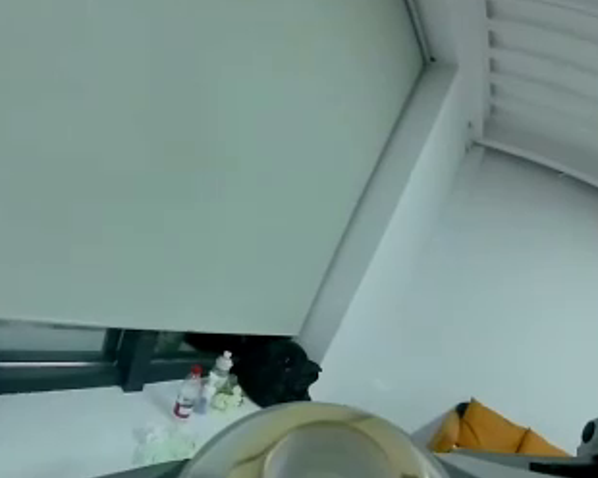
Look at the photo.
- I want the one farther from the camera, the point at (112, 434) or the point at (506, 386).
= point at (506, 386)
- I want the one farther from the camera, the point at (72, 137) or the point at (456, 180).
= point at (456, 180)
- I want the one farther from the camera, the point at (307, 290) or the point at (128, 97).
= point at (307, 290)
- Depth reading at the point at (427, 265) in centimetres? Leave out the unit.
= 233
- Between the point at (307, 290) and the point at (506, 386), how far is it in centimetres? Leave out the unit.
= 179
